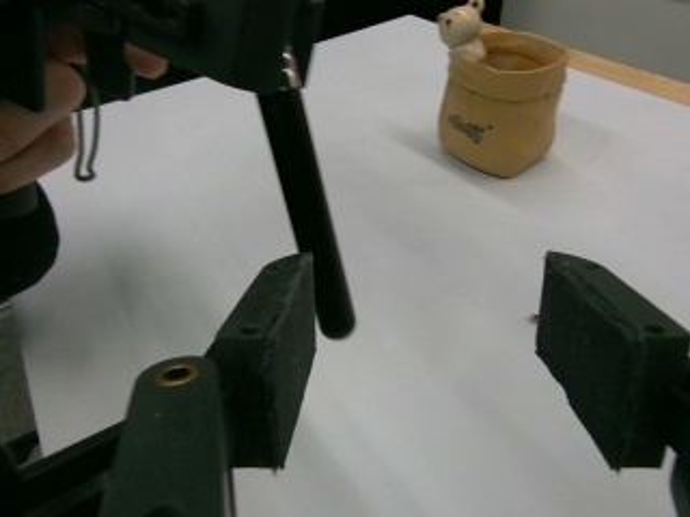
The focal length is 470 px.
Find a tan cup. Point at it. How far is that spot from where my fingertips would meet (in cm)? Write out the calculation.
Where the fingertips would meet: pixel (424, 285), depth ~ 11.2 cm
Tan cup: pixel (497, 115), depth ~ 30.4 cm
Ahead = object depth - fingertip depth = 30.4 - 11.2 = 19.2 cm
Right of the fingertips ~ 6.3 cm
Down from the fingertips ~ -9.9 cm
Total distance = sqrt(ahead**2 + right**2 + down**2) = sqrt(19.2**2 + 6.3**2 + (-9.9)**2) = 22.5 cm
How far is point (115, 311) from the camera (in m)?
0.260
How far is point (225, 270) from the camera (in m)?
0.279
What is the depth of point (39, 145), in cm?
16.1
